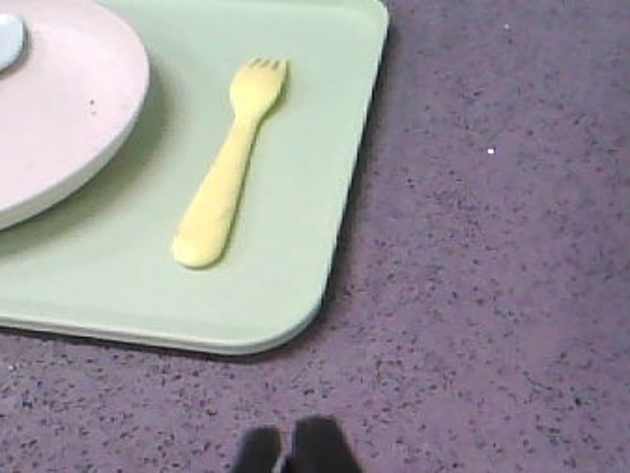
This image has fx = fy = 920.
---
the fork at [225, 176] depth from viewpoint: 0.425 meters
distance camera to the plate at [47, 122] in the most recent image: 0.462 meters
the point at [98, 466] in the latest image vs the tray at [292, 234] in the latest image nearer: The point at [98, 466] in the latest image
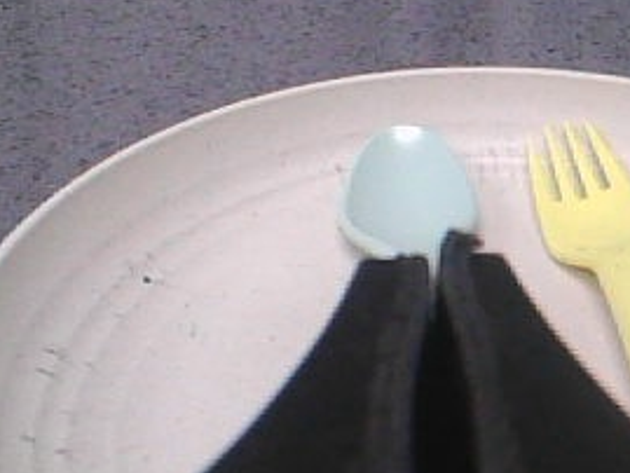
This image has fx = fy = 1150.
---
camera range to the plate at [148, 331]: 0.255 meters
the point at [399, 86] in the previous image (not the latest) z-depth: 0.482 meters
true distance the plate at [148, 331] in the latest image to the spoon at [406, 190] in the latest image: 0.071 meters
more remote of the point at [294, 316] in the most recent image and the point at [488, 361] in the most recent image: The point at [294, 316] in the most recent image
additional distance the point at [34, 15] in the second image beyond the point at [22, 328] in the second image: 0.194 meters
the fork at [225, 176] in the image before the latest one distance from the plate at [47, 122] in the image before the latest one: 0.105 meters
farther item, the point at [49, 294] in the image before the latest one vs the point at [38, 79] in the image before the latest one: The point at [38, 79] in the image before the latest one
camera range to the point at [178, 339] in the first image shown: 0.347 meters
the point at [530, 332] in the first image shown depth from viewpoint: 0.362 meters
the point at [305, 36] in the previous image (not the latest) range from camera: 0.516 meters
